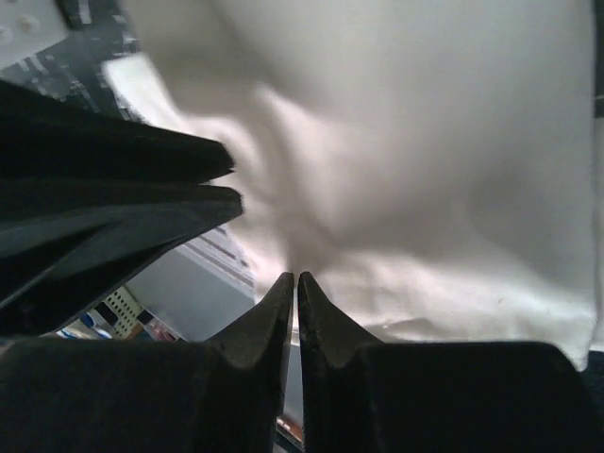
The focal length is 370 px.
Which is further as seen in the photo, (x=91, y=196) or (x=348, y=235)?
(x=348, y=235)

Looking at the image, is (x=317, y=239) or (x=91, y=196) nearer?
(x=91, y=196)

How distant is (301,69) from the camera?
0.118 metres

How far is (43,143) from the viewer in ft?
0.307

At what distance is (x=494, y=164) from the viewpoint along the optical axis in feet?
0.346

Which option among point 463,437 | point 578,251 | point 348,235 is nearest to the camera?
point 463,437

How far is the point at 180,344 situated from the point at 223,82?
0.123m

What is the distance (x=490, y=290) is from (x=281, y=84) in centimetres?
10.2

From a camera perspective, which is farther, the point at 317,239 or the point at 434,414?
the point at 317,239

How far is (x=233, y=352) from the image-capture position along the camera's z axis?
71 mm

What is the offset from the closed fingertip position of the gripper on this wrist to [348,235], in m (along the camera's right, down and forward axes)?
(0.021, -0.018, 0.001)

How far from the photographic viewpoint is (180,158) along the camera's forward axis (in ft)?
0.373

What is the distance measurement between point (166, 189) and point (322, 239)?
2.92 inches

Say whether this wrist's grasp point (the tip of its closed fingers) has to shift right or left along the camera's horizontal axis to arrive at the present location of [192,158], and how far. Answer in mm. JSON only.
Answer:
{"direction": "left", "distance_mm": 32}

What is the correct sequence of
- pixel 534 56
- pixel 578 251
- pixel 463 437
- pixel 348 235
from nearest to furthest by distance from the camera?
pixel 463 437 → pixel 534 56 → pixel 578 251 → pixel 348 235

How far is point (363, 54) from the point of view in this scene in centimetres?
10.6

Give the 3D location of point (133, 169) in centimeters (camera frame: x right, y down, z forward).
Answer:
(-5.1, -1.9, 11.1)

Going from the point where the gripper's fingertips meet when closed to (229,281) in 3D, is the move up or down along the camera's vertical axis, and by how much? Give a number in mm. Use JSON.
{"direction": "down", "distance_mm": 28}

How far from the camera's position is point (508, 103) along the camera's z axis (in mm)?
94

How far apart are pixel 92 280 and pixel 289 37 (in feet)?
0.323

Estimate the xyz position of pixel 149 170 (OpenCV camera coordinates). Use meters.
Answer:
(-0.047, -0.019, 0.114)

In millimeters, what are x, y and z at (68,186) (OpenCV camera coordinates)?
(-55, -10, 87)

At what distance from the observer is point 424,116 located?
4.26 inches

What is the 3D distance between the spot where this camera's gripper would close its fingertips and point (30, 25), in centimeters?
20.2

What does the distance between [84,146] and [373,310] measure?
0.122 m

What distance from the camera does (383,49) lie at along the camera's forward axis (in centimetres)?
10.2

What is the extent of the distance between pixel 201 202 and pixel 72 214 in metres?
0.032
